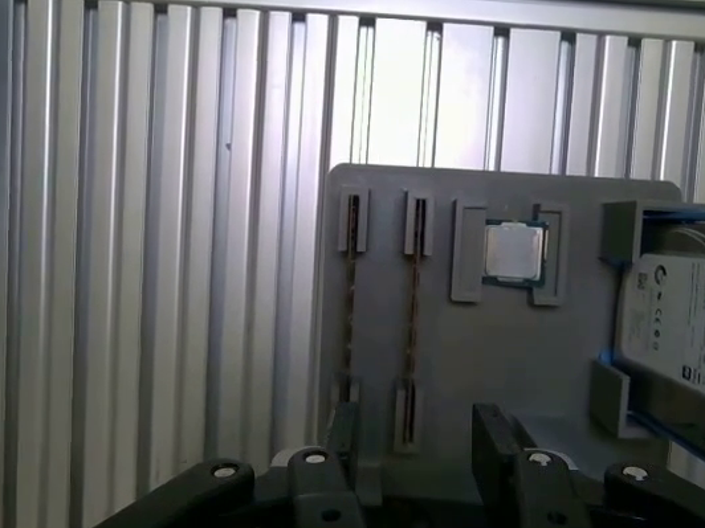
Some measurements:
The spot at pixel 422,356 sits 30.4 cm from the camera.
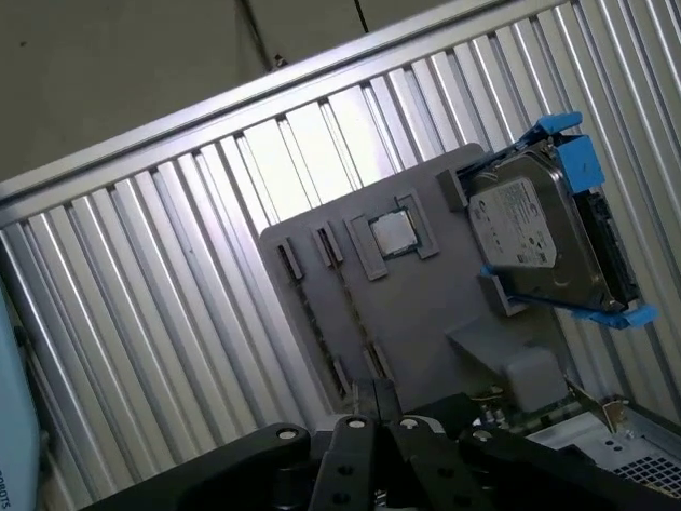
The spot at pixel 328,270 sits 36.2 cm from the camera.
